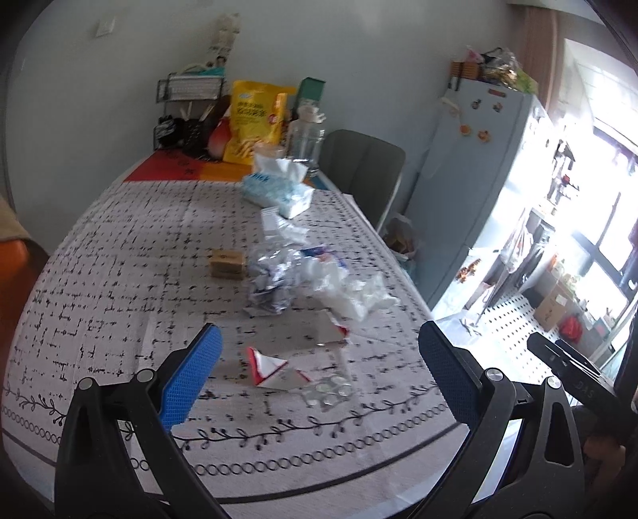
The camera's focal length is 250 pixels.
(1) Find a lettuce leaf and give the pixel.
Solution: Not in the image
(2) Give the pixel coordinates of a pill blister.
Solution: [329, 393]
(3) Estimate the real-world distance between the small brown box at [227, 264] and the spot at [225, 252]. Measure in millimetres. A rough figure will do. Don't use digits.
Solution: Twenty millimetres
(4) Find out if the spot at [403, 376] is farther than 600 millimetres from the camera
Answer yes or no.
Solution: No
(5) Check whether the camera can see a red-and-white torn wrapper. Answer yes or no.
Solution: Yes
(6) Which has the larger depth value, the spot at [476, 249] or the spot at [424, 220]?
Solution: The spot at [424, 220]
